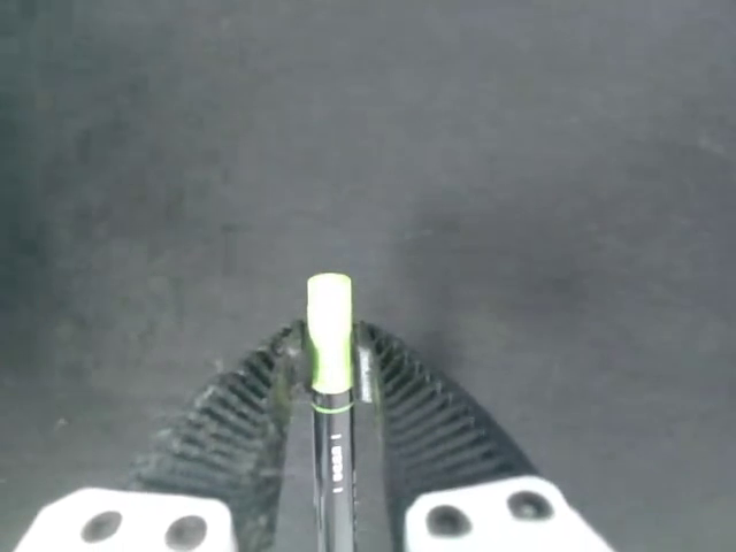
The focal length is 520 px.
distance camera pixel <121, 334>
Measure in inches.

6.5

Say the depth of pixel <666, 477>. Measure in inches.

7.3

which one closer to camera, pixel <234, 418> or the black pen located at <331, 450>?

pixel <234, 418>

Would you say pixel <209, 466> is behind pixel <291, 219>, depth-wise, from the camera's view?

no

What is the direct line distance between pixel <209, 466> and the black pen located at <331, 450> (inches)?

1.7

